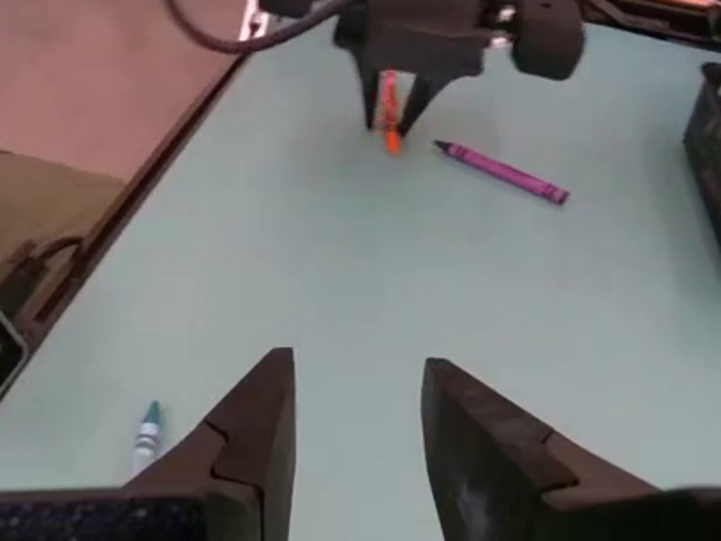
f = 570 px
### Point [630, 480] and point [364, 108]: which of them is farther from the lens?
point [364, 108]

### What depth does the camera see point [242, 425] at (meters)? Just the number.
0.07

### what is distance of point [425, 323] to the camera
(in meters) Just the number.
0.31

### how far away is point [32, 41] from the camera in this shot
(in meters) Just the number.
1.88

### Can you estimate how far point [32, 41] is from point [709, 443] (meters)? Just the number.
2.23

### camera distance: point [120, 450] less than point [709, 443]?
yes

